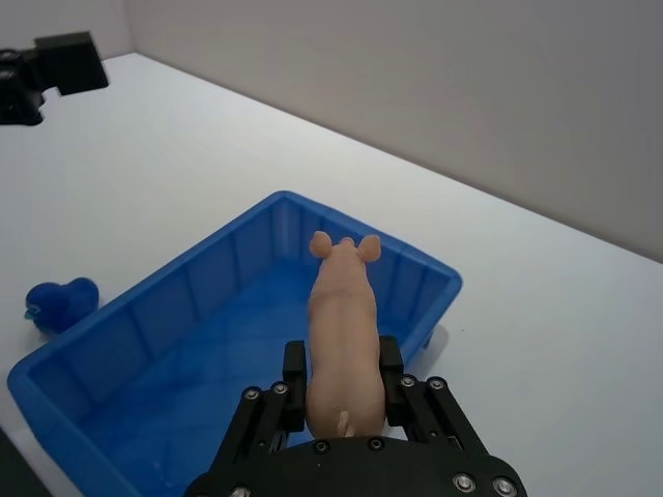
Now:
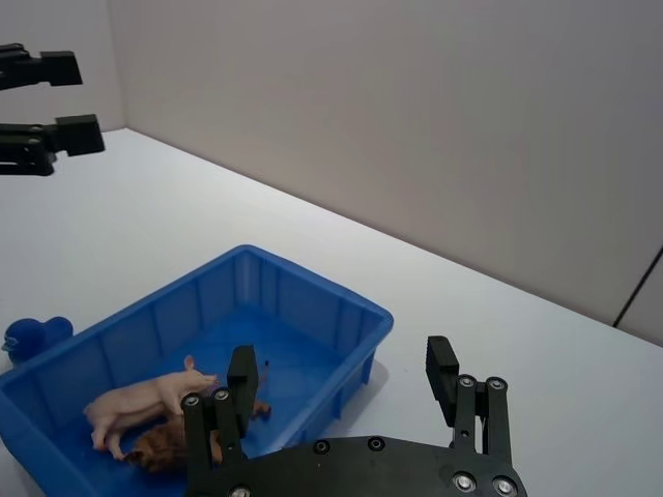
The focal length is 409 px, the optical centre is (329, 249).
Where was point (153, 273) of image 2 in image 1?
[181, 223]
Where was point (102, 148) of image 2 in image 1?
[104, 82]
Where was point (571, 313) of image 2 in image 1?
[652, 261]
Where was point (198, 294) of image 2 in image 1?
[234, 250]
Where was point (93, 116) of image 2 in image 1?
[87, 35]
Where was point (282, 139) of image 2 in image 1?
[312, 62]
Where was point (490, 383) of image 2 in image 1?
on the gripper
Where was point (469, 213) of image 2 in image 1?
[536, 147]
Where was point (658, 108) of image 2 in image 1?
out of view
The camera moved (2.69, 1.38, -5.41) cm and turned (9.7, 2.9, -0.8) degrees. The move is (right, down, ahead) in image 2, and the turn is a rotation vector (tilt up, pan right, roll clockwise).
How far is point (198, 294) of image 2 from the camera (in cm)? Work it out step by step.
Match in image 1: (234, 250)
Lens distortion: small
With the camera's turn undone = (234, 250) rotated by (-9.7, -2.9, 0.8) degrees = (210, 319)
Disparity in y = 319 − 294 = 25 px
Pixels from centre = 319 − 249 = 70 px
Depth = (focal length × move down − pixels from centre × move ahead) / disparity = (409 × 1.38 − 70 × (-5.41)) / 25 = (564.42 − (-378.7)) / 25 = 943.12 / 25 = 37.7 cm
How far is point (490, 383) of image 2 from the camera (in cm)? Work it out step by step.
Match in image 1: it moves with the camera, so can't triangulate
Depth ≈ 14.9 cm
